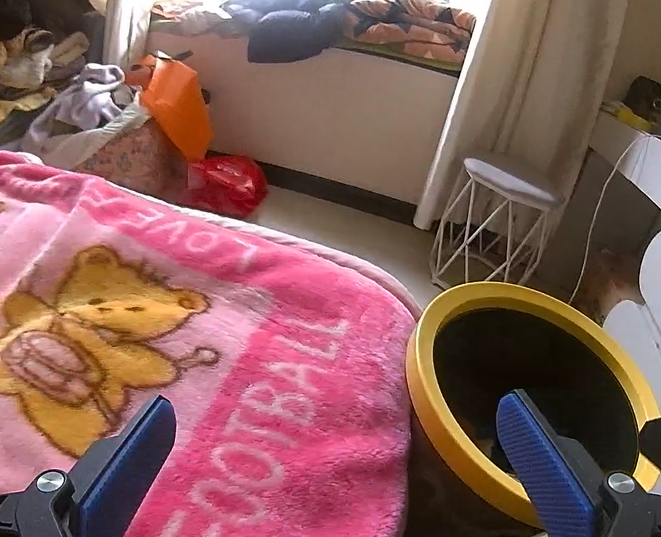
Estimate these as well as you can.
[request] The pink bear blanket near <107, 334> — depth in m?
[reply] roughly 0.278 m
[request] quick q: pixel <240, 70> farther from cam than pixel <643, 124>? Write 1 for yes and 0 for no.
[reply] 1
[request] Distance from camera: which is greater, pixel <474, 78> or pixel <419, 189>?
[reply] pixel <419, 189>
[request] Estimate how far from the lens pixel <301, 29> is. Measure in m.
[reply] roughly 1.267 m
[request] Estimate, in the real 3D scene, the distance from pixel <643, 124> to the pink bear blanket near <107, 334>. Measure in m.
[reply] roughly 1.399 m
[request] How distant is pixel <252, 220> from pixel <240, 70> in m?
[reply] roughly 0.648 m
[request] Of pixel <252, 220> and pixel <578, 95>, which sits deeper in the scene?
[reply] pixel <252, 220>
